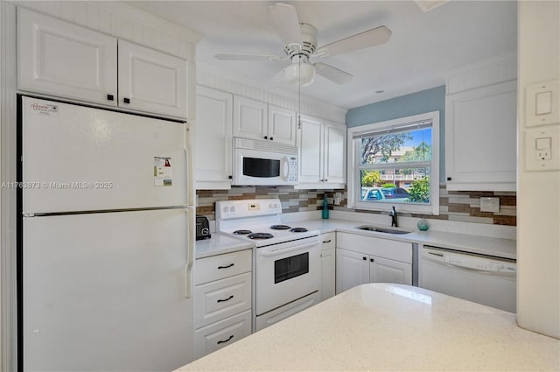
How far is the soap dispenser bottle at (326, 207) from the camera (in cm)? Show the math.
Edges: (325, 193), (325, 219)
True span ≈ 35.9 cm
Span in pixels = 219 - 193 = 26 px
Focal length ≈ 280 px
Distance from the camera = focal length × true span / span in pixels = 280 × 35.9 / 26 = 386.6 cm
